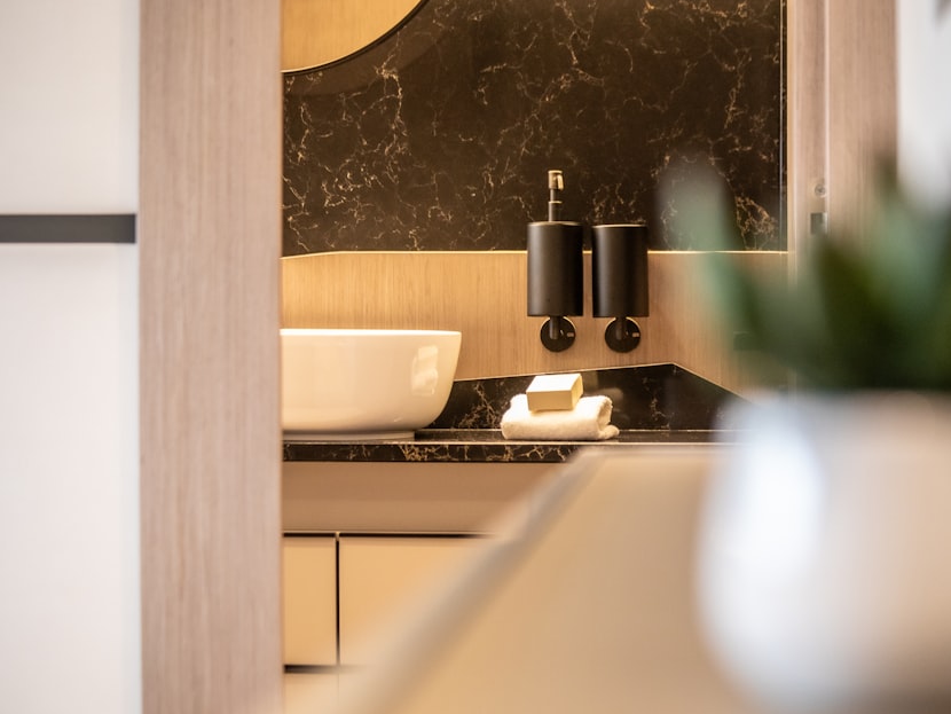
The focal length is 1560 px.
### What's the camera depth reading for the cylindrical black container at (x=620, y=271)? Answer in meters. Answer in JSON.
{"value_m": 1.75}

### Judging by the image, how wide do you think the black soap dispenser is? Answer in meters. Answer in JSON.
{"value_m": 0.06}

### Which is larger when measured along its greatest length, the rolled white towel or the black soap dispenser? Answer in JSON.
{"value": "black soap dispenser"}

